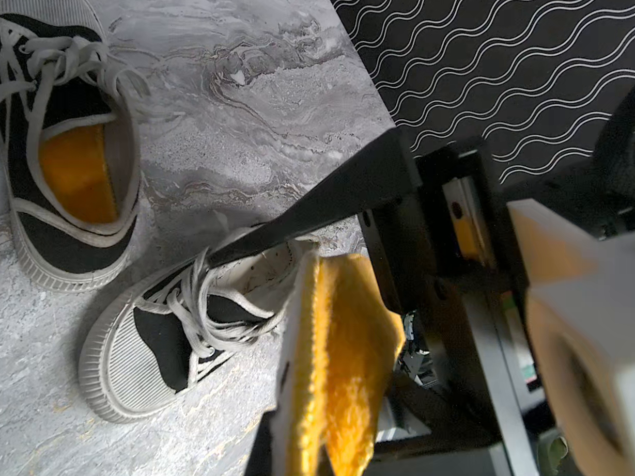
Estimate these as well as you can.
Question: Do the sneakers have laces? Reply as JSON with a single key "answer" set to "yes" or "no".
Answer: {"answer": "yes"}

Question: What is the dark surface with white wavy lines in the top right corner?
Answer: It is a black surface, perhaps a mat or fabric, patterned with white wavy lines.

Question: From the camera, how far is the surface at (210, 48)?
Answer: 411 mm

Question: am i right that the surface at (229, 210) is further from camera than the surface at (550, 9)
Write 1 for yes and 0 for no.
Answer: 0

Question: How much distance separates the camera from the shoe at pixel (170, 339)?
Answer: 276 mm

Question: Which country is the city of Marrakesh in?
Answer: Morocco

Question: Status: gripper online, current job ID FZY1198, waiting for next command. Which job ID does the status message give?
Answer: The job ID is FZY1198.

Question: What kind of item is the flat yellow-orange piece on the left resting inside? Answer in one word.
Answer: Shoe

